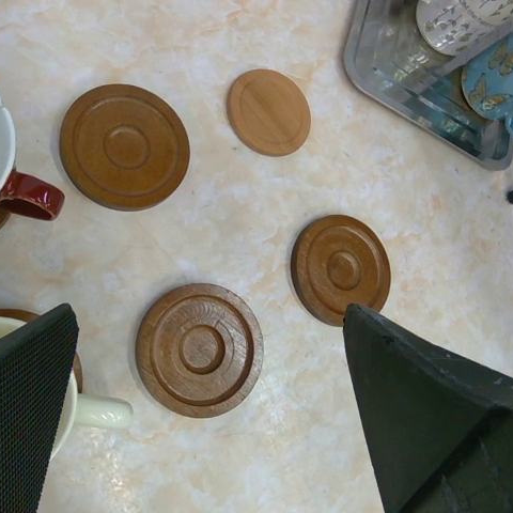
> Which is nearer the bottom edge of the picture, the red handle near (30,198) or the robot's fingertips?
the robot's fingertips
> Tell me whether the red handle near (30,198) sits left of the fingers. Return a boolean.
true
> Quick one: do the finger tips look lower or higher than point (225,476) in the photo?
higher
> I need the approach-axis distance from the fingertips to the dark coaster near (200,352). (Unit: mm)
about 105 millimetres
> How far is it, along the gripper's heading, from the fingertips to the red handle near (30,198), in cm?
about 13.0 centimetres
